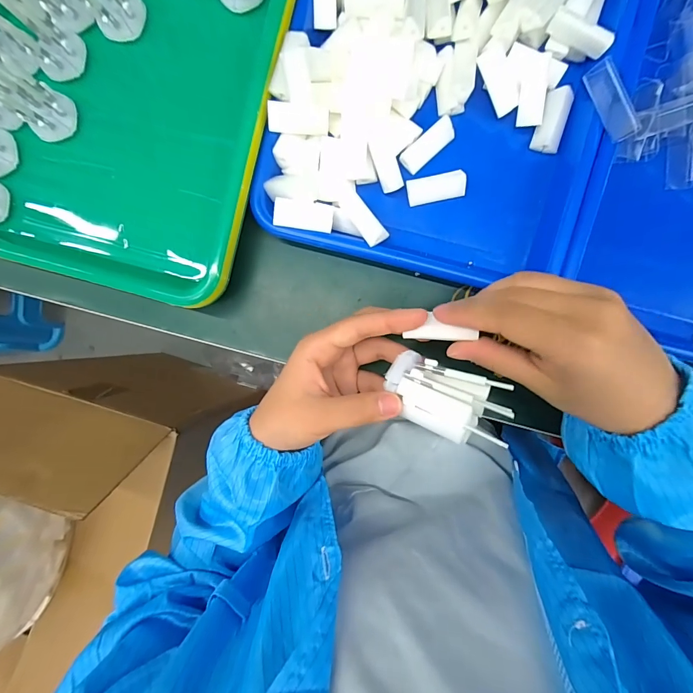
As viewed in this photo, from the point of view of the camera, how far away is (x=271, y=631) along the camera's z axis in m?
0.210

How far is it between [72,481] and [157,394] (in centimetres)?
27.9

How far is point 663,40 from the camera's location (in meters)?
0.288

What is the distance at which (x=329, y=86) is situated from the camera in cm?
27.7

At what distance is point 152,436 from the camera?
1.694 feet

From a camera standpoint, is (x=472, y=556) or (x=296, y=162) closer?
(x=472, y=556)

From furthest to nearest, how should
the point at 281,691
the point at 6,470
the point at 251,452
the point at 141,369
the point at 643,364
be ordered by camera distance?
1. the point at 141,369
2. the point at 6,470
3. the point at 251,452
4. the point at 643,364
5. the point at 281,691

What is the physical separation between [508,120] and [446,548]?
13.20 inches

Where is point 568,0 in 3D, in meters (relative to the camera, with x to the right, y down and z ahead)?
(0.166, -0.260, 0.283)

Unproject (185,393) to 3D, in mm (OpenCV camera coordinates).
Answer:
(-319, 94, 751)

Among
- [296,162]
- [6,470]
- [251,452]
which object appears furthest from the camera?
[6,470]

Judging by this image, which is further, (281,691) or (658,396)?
(658,396)

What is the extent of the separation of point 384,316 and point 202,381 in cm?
67.8

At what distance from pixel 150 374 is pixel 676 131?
0.821 metres

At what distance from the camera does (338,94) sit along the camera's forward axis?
281mm

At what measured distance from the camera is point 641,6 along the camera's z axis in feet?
0.914

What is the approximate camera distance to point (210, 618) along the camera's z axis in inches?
9.57

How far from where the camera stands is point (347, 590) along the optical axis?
228 millimetres

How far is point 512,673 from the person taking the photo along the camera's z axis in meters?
0.197

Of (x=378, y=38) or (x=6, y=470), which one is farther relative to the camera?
(x=6, y=470)

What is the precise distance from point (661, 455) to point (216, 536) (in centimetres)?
29.5

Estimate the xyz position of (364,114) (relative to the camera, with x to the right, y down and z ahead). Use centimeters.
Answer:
(1.4, -17.8, 28.9)

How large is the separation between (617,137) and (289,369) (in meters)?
0.294
